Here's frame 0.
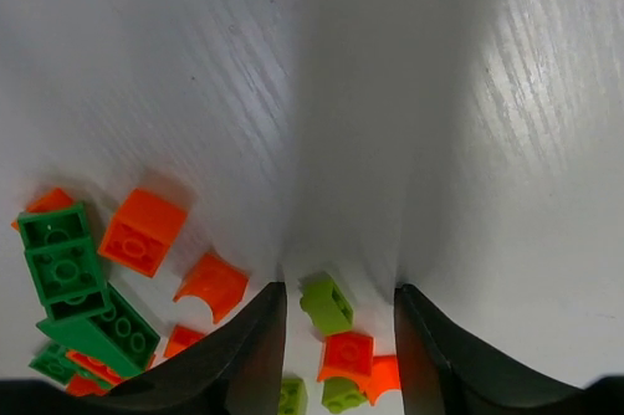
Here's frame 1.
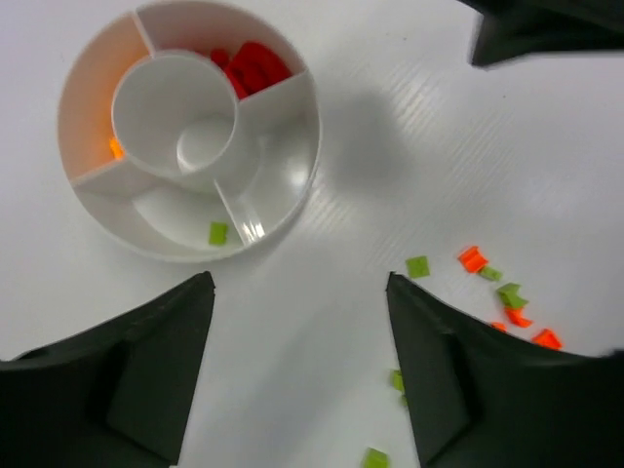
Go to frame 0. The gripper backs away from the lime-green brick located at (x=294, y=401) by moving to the right.
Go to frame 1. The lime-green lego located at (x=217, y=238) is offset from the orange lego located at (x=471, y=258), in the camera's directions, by 19.7 cm to the left, 1.7 cm up and 2.4 cm back.
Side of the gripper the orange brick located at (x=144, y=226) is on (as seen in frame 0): left
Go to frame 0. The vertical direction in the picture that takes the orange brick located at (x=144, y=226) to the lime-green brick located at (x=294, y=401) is down.
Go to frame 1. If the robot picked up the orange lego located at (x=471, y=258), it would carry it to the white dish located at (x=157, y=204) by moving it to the left in the frame.
